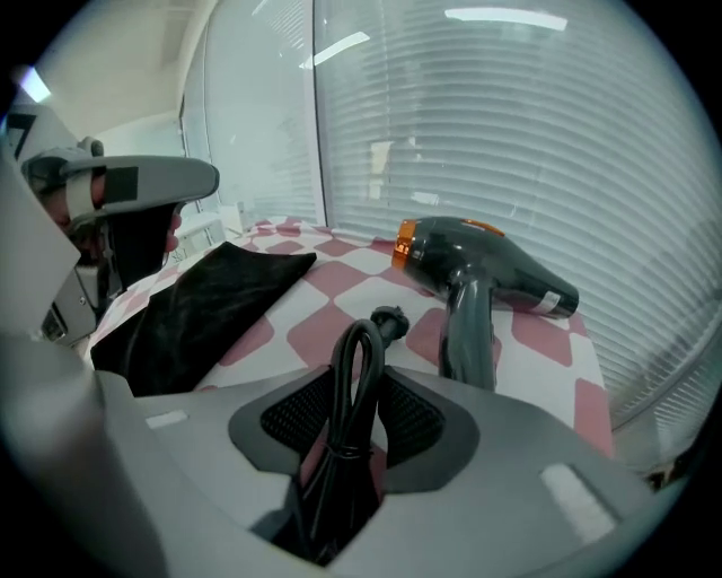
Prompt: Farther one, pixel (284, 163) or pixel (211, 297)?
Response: It would be pixel (284, 163).

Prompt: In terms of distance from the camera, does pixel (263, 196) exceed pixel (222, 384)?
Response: yes

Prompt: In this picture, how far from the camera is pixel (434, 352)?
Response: The camera is 13.3 cm from pixel (434, 352).

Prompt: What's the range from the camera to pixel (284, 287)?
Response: 21.4 cm, roughly.

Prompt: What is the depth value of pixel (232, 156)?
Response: 56.7 cm from the camera.

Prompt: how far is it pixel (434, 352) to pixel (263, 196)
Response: Looks like 72.7 cm.

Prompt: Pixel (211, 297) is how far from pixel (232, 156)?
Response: Roughly 82.0 cm.

